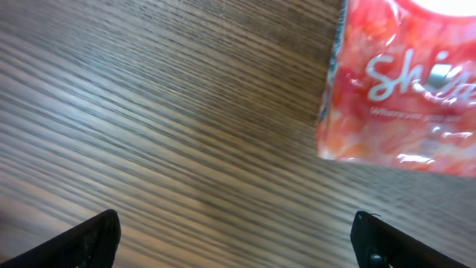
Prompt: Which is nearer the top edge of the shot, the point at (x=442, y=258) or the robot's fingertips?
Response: The robot's fingertips are nearer the top of the shot than the point at (x=442, y=258).

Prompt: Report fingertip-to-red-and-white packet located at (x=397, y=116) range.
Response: From the fingertips, the distance to the red-and-white packet located at (x=397, y=116) comes to 6.7 cm.

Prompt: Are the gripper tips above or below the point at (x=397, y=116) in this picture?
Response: The gripper tips appear below the point at (x=397, y=116) in the picture.

